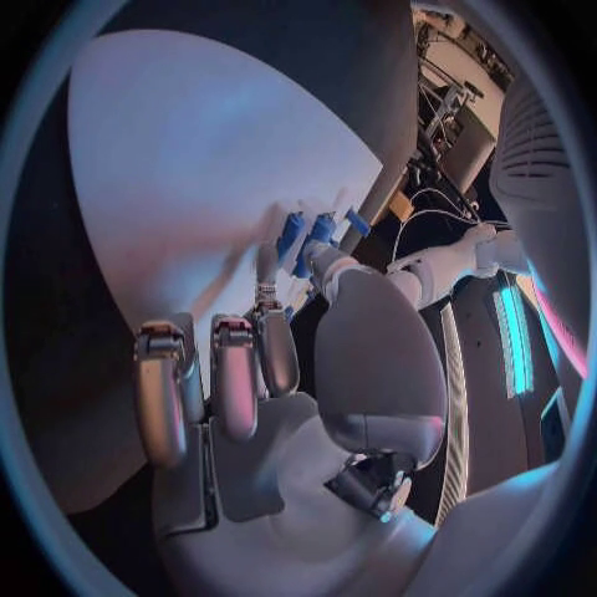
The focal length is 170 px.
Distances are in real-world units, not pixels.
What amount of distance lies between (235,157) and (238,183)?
0.044 ft

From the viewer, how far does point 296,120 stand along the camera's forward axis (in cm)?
8.2

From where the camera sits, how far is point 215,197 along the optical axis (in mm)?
78

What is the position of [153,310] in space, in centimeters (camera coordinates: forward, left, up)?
(8.2, 8.7, -0.6)

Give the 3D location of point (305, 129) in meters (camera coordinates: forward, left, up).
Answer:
(0.092, -0.007, 0.091)

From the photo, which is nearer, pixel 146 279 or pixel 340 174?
pixel 146 279

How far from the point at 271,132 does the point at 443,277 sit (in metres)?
0.457

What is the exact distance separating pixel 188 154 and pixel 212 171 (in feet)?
0.049

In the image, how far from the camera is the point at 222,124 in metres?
0.055

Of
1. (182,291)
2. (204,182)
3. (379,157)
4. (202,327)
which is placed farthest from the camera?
(379,157)

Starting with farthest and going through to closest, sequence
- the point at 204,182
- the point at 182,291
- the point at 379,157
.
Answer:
the point at 379,157 → the point at 182,291 → the point at 204,182

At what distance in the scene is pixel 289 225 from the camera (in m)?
0.118

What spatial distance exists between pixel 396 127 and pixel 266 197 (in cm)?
27.6

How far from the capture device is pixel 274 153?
0.089m

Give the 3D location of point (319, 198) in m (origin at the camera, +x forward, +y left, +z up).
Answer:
(0.165, -0.025, 0.085)

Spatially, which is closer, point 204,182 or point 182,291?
point 204,182

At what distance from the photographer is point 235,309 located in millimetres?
170

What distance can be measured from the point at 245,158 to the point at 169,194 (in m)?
0.042

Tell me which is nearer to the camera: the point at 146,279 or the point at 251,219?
the point at 146,279

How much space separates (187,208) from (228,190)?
0.024 m

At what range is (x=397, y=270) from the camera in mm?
368

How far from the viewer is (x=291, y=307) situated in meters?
0.376

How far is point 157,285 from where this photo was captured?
76 mm
